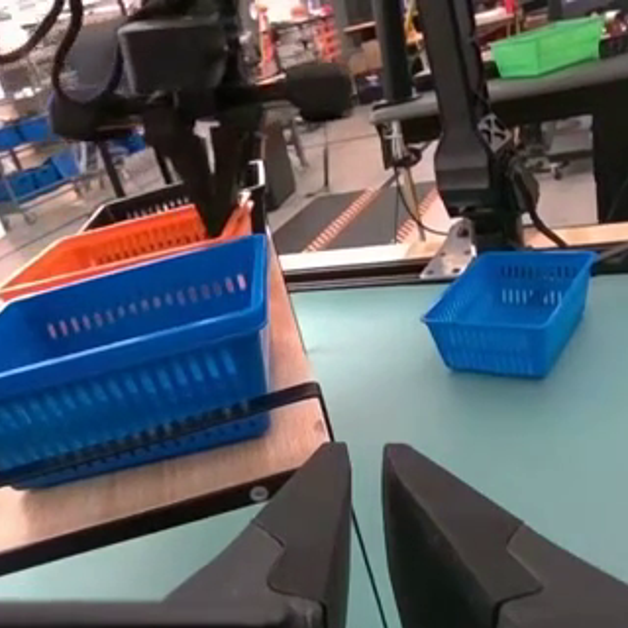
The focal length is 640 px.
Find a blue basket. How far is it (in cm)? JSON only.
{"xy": [501, 342], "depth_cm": 52.4}
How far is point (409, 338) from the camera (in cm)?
64.6
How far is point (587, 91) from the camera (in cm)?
92.7
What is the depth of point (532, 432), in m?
0.47
